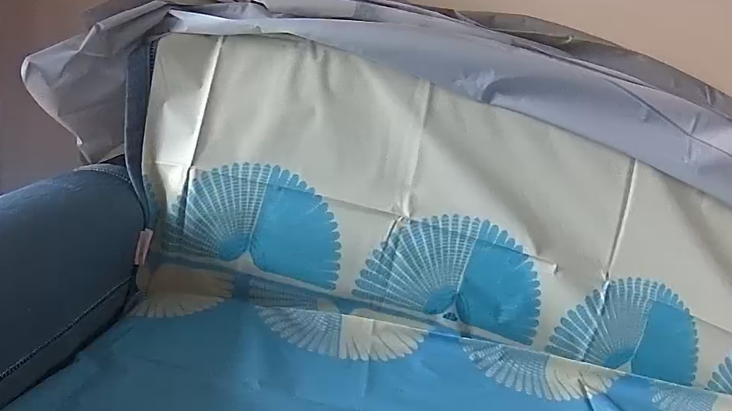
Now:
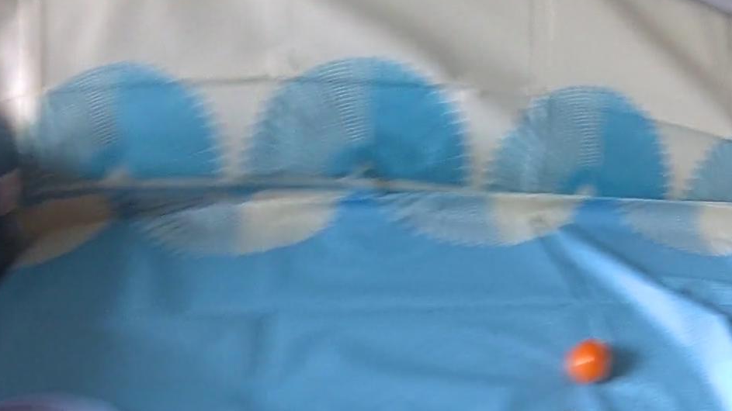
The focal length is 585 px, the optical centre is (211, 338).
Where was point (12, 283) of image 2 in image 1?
[131, 328]
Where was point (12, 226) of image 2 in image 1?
[136, 278]
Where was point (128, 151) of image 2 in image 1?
[258, 243]
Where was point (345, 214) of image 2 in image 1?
[428, 345]
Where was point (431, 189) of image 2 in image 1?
[500, 340]
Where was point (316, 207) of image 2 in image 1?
[404, 333]
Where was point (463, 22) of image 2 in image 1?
[559, 206]
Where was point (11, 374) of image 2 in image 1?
[133, 406]
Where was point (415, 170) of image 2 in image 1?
[491, 321]
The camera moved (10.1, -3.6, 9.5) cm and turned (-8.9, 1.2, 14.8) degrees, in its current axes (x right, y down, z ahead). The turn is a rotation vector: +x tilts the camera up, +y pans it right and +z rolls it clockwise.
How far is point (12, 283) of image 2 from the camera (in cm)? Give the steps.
In image 1: (131, 328)
Lens distortion: too large to triangulate
Depth by eye ≈ 66.9 cm
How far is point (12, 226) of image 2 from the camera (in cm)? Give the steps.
In image 1: (136, 278)
Lens distortion: too large to triangulate
Depth by eye ≈ 73.4 cm
